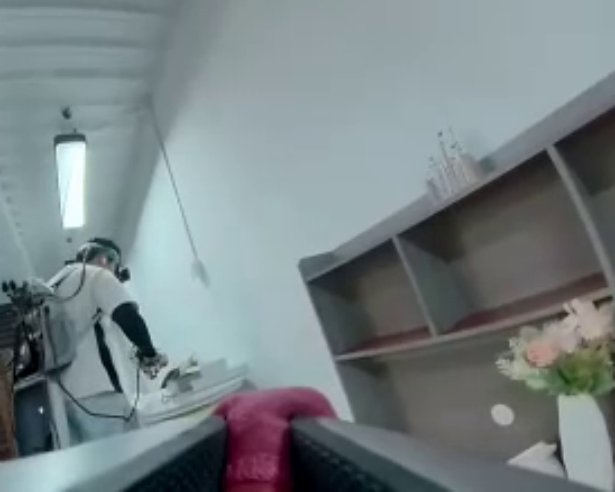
* **measured depth of pixel <239, 416>:** 11 centimeters
* **pixel <23, 338> observed depth:** 109 centimeters
* **deeper of pixel <23, 340> and pixel <104, 7>:** pixel <104, 7>
* **depth at pixel <306, 196>:** 104 centimeters
